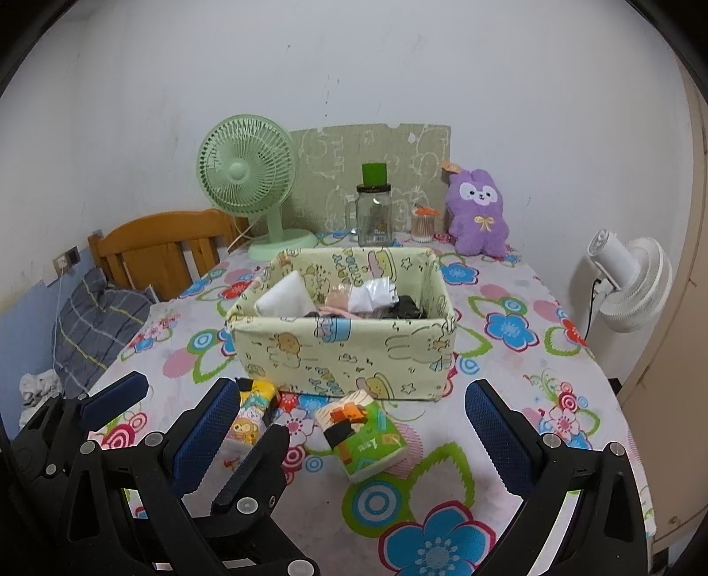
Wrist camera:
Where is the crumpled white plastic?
Inside the cartoon-print box
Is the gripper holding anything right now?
No, the gripper's jaws are open and not holding anything.
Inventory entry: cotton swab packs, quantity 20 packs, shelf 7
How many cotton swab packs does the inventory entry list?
The entry lists 20 packs of cotton swabs.
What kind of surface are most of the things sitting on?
A table with a floral tablecloth
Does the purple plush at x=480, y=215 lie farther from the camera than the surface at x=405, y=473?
yes
